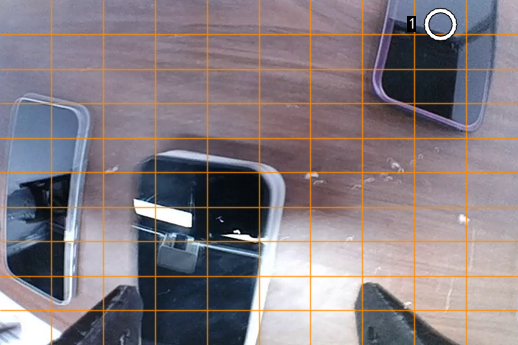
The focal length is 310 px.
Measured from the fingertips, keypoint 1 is 17 centimeters away.
